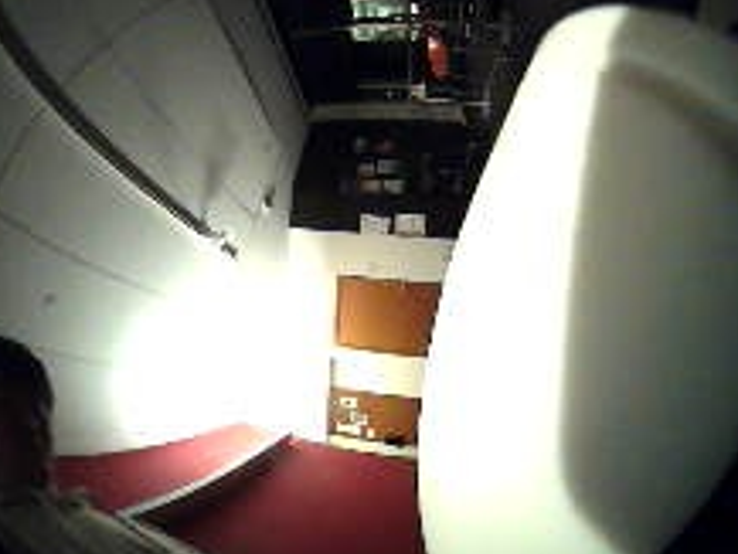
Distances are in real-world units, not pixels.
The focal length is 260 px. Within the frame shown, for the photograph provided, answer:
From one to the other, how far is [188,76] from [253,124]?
117.5 cm

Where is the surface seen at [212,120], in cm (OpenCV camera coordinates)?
(-154.7, -147.8, 199.8)

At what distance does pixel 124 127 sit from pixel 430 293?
4.458 m

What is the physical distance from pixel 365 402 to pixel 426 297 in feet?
8.130

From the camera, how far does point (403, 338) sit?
4674mm

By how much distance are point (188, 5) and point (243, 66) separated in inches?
41.58

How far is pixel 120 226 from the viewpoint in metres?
1.333

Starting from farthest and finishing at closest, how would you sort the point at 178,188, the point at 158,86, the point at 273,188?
the point at 273,188 > the point at 178,188 > the point at 158,86

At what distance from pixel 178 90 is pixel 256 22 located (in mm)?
1783

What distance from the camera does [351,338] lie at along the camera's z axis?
479.8 centimetres

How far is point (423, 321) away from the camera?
4.558 meters

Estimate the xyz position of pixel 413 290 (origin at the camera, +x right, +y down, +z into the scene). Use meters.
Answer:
(0.744, 0.240, 4.482)

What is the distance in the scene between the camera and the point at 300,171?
165.26 inches

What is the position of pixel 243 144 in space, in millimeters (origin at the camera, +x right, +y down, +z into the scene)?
(-1472, -1500, 2582)

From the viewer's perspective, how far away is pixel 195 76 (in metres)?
1.596

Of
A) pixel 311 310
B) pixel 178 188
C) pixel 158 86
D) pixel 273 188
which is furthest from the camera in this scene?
pixel 311 310

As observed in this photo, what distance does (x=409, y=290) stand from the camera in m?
4.490

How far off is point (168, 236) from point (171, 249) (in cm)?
12.3

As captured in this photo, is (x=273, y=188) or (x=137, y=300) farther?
(x=273, y=188)

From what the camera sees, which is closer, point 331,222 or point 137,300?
point 137,300

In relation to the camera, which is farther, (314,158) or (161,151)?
(314,158)

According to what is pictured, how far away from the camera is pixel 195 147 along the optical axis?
6.197ft

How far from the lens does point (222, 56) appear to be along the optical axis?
182.3 centimetres
